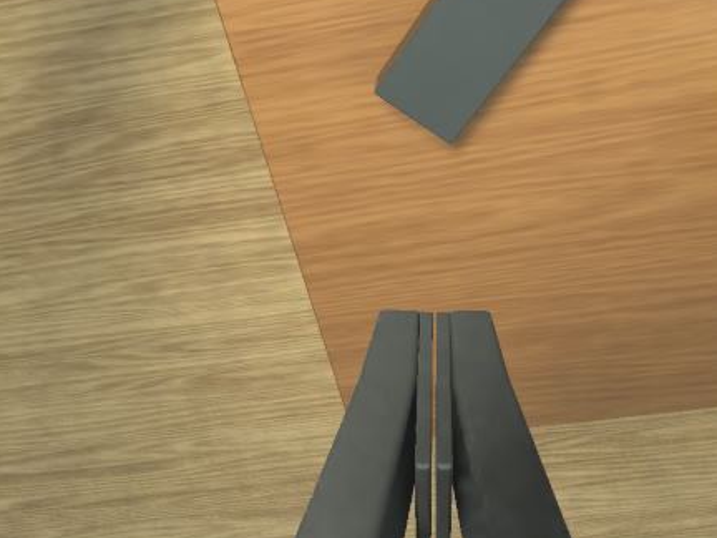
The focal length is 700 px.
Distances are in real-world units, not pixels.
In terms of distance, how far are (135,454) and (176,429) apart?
0.136m

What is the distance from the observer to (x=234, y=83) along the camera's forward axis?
1119 millimetres

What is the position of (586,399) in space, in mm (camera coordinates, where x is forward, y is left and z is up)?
(561, -186, -106)

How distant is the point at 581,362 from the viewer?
540mm

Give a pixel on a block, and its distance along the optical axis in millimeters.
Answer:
(483, 15), 372 millimeters

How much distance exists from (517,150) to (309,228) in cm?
15.2

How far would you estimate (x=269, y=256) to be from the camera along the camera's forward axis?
129.3cm

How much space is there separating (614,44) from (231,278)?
1012 mm

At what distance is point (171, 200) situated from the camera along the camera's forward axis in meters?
1.247

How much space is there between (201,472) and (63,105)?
2.857ft

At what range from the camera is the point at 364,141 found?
0.456 meters

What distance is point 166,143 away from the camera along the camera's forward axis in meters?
1.188

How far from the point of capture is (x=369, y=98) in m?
0.439

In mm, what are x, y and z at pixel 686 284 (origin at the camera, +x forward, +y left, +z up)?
(491, -237, -11)

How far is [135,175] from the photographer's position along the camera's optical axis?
1.227 metres
